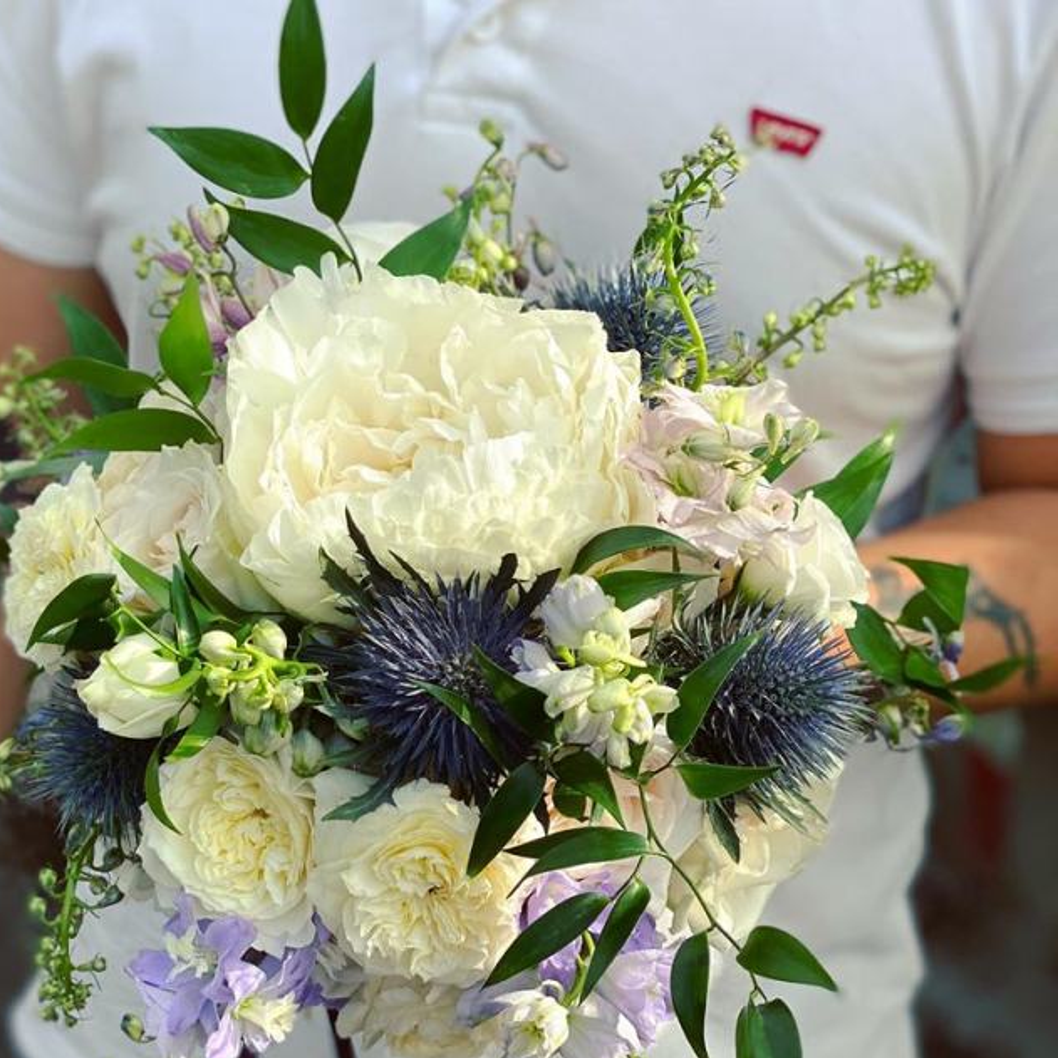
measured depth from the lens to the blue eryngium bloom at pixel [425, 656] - 74.6 cm
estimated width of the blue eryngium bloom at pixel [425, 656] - 5.7 cm
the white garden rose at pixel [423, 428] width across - 11.6 cm
